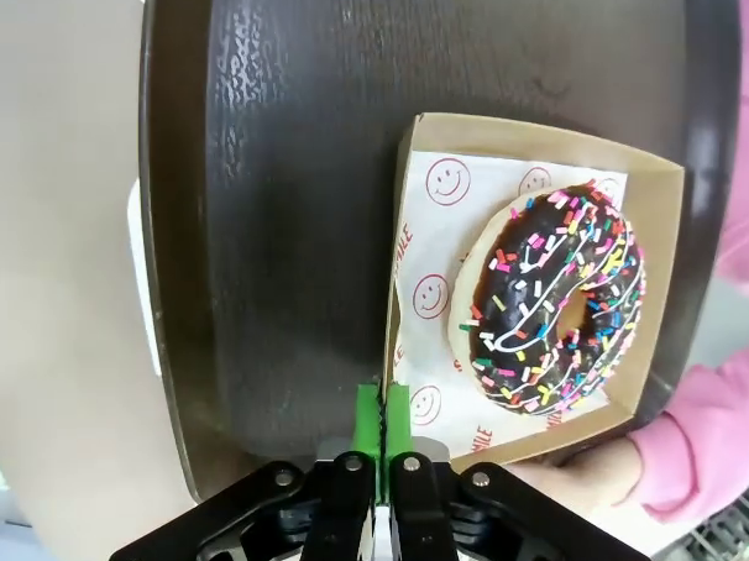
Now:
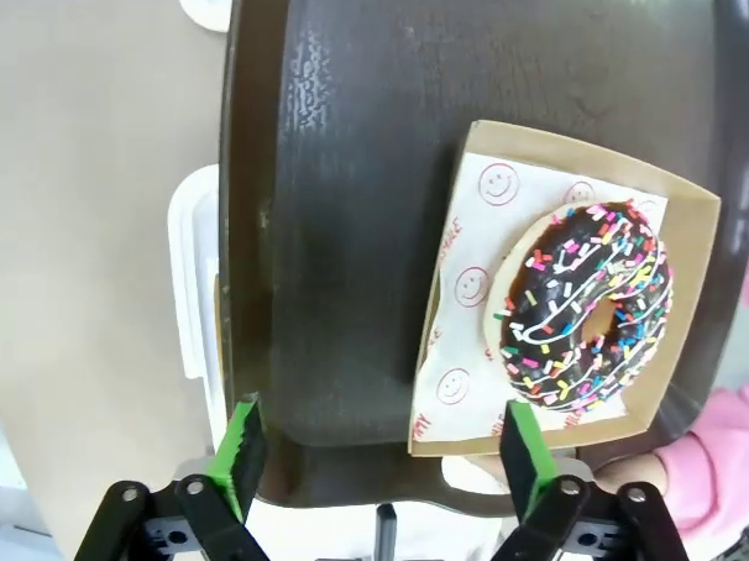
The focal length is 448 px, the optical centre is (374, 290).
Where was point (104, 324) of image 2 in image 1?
[70, 322]
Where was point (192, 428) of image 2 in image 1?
[165, 420]
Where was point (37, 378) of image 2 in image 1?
[10, 381]
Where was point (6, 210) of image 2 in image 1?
out of view
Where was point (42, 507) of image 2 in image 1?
[27, 507]
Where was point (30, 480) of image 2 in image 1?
[13, 482]
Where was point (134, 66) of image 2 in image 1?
[84, 56]
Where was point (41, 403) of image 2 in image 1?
[16, 405]
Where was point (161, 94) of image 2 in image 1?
[112, 84]
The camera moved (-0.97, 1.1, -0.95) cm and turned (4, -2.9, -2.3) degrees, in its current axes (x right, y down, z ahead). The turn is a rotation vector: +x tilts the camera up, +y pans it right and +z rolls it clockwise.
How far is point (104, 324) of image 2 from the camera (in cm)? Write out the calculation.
Same point in image 1: (70, 322)
Lens distortion: too large to triangulate
Depth ≈ 35.7 cm
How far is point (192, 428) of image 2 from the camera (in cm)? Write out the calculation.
Same point in image 1: (165, 420)
Lens distortion: too large to triangulate
Depth ≈ 40.8 cm
